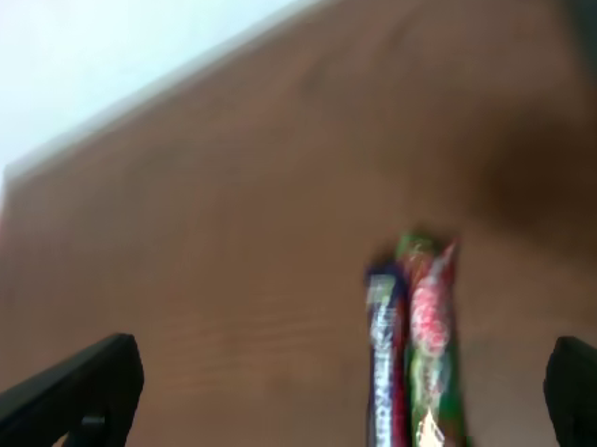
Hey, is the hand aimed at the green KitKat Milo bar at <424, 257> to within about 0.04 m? no
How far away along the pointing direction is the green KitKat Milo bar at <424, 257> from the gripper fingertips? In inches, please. 6.7 in
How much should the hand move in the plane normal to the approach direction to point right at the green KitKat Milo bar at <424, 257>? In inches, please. right 2.2 in, down 3.3 in
